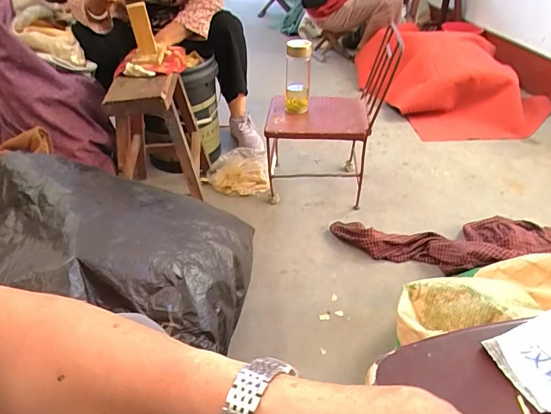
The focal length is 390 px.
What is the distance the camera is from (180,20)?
4.148 ft

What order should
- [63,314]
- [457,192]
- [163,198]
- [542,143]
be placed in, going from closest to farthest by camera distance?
[63,314] < [163,198] < [457,192] < [542,143]

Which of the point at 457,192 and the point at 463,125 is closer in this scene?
the point at 457,192

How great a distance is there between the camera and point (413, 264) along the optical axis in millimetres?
1051

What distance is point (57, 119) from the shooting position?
3.651 feet

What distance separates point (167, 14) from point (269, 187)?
69.0cm

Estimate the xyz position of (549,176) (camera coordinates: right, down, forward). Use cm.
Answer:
(99.8, -11.2, 141.0)

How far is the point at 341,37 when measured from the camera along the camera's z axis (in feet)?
8.60

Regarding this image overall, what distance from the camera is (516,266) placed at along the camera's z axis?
0.85 meters

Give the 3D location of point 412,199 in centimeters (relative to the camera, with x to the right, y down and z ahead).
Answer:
(45.5, -2.6, 129.0)

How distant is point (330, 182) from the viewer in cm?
131.7

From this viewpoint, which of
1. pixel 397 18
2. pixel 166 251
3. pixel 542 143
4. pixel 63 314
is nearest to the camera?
pixel 63 314

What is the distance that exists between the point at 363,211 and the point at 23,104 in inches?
41.00

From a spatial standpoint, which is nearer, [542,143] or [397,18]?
[542,143]

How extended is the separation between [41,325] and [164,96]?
69.4 centimetres

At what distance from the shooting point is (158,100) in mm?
854

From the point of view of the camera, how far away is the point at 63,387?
23.3cm

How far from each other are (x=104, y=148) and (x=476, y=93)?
154.8cm

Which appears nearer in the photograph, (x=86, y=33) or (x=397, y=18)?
(x=86, y=33)

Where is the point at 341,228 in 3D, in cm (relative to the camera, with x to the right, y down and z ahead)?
(19.3, 6.3, 112.7)

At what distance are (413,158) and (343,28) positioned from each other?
4.538 feet

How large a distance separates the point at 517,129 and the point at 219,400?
6.200 ft

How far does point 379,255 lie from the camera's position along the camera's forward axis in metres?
1.07
